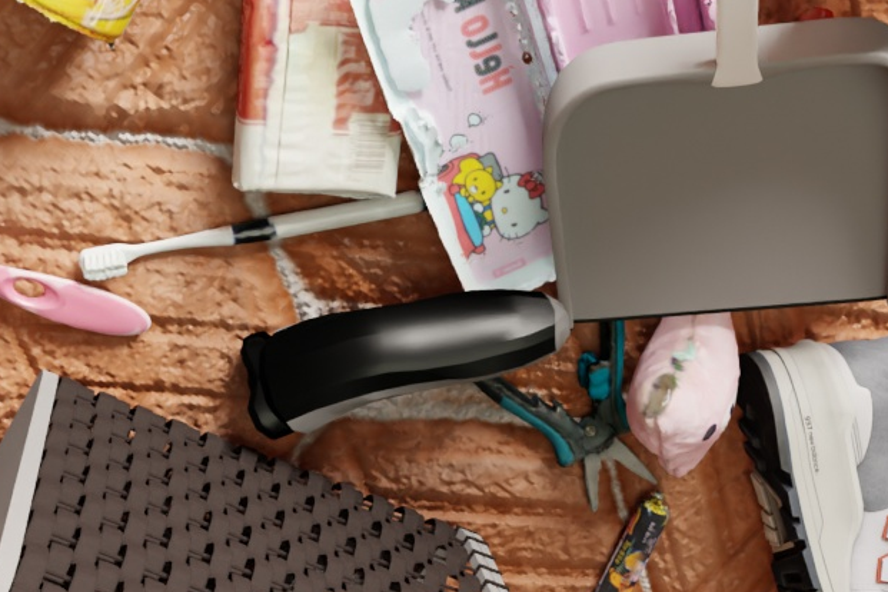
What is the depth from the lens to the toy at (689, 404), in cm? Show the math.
Edge pixels: (711, 313), (671, 475)
Real size across the line of sight ≈ 8.7 cm
Apparent size = √((711 − 671)² + (475 − 313)²) = 167 px
Focal length ≈ 1310 px
Distance = focal length × real size / apparent size = 1310 × 8.7 / 167 = 68.2 cm
